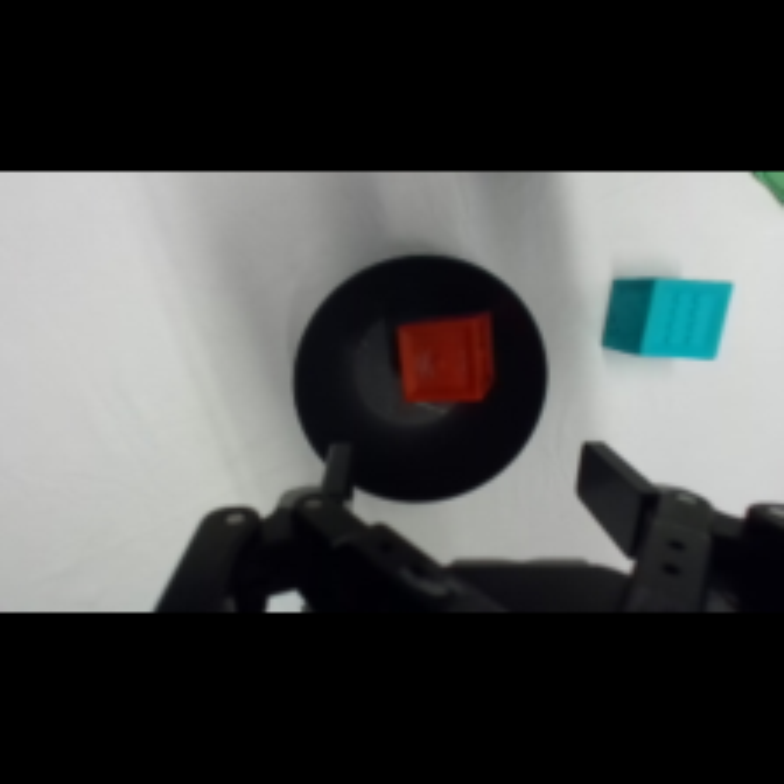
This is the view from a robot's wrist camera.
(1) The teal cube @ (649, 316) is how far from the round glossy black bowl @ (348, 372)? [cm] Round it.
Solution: 22
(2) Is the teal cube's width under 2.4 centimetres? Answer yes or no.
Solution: no
